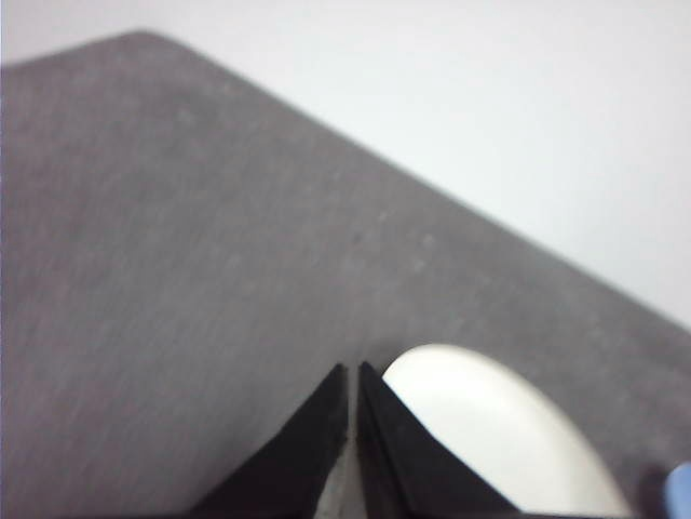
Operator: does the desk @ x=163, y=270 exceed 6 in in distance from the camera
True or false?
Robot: True
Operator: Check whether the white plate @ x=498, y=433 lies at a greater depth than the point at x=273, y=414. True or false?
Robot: True
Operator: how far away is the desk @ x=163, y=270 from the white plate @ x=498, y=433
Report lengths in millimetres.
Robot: 265 mm
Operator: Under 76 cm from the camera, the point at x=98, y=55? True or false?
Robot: True
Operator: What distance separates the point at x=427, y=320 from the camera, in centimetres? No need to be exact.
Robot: 44 cm
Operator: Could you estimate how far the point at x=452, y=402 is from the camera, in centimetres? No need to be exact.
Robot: 36 cm
